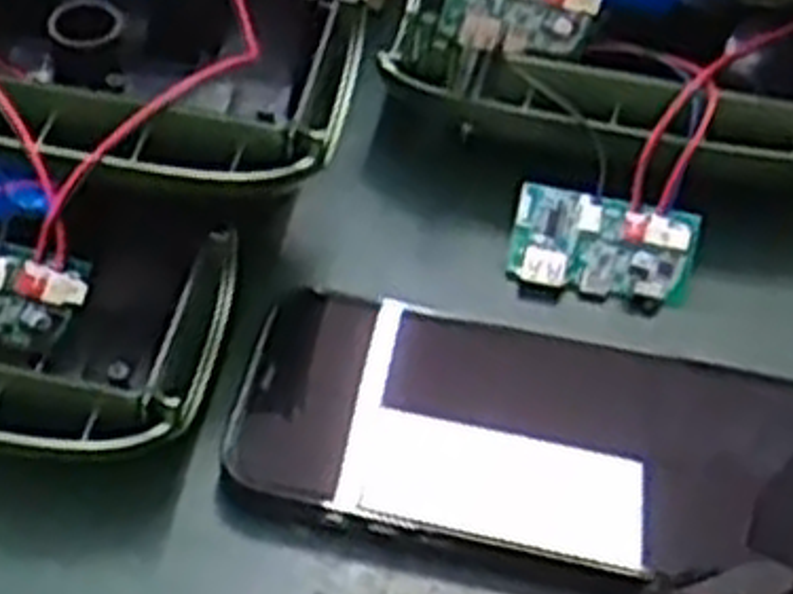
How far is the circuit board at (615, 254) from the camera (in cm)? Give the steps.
Edges: (510, 231), (692, 267)
Real span ≈ 5.8 cm
Apparent span = √((692 - 510)² + (267 - 231)²) = 186 px
Focal length ≈ 1420 px
Depth = focal length · real span / apparent span = 1420 · 5.8 / 186 = 44.3 cm
